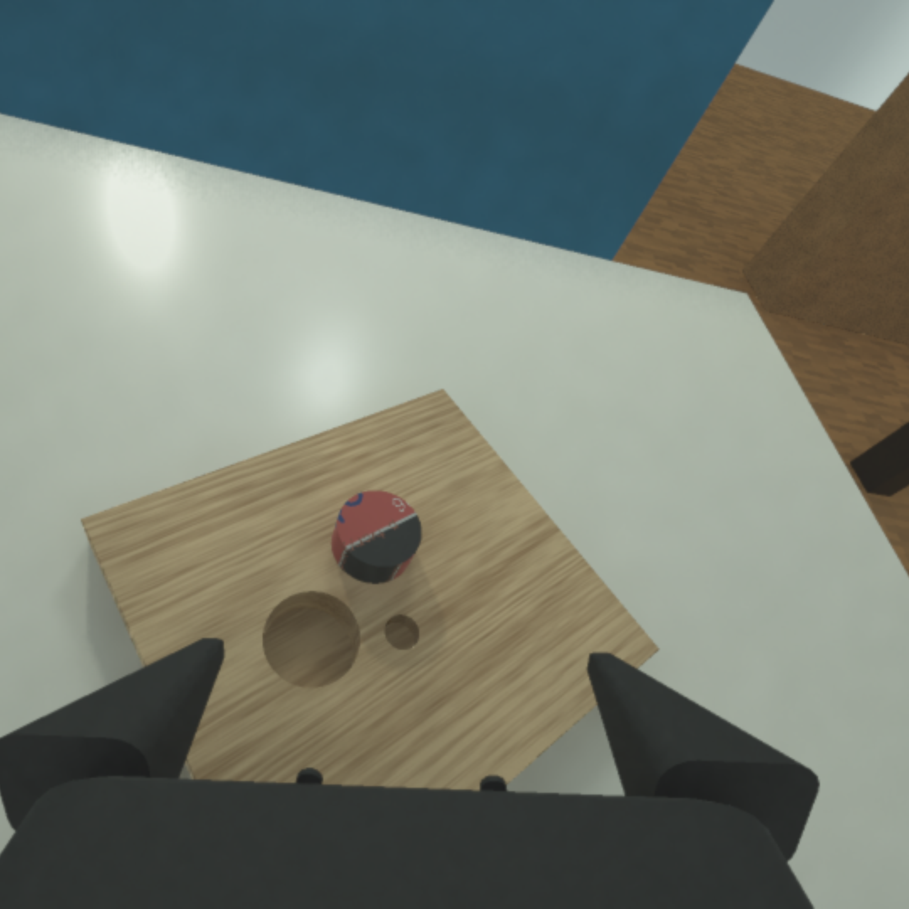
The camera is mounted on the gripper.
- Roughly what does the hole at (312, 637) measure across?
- 3.2 centimetres
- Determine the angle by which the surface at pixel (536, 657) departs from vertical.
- 90°
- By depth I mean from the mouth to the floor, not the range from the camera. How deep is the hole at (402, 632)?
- 0.8 centimetres
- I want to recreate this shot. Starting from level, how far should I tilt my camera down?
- 48°
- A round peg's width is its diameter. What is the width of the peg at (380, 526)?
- 3.1 centimetres
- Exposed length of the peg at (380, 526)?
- 1.4 centimetres
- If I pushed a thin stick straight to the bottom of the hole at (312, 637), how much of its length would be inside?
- 1.6 centimetres
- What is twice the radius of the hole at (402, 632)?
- 1.3 centimetres
